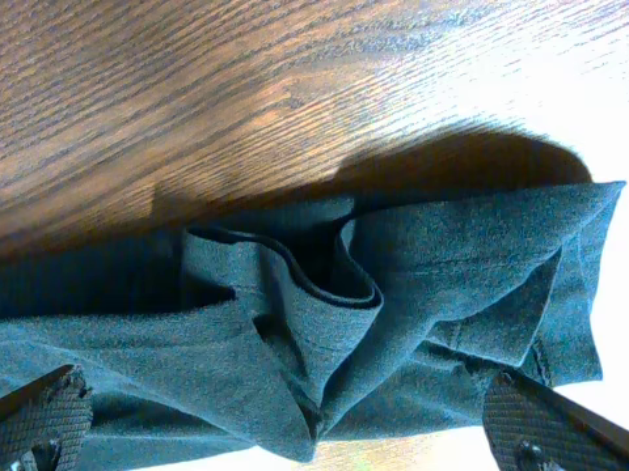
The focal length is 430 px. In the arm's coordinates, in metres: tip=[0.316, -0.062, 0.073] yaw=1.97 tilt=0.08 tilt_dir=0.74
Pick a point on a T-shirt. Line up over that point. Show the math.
T-shirt: pixel (260, 373)
Going straight down, the gripper lands at: (283, 250)
Error right in the picture ≈ -0.010 m
Error up in the picture ≈ -0.057 m
Picture right, in the arm's axes = (cos(yaw), sin(yaw)) = (cos(1.97), sin(1.97)) = (-0.389, 0.921)
Picture up, in the arm's axes = (-sin(yaw), cos(yaw)) = (-0.921, -0.389)
Move = error right × picture right + error up × picture up = -0.010 × (-0.389, 0.921) + (-0.057) × (-0.921, -0.389) = (0.056, 0.013) m
New position = tip + move = (0.316, -0.062) + (0.056, 0.013) = (0.372, -0.049) m
Length of the move = √(0.056² + 0.013²) = 0.057 m
Lined up before the move (within 0.02 m)? 0.057 ≥ 0.02, so no
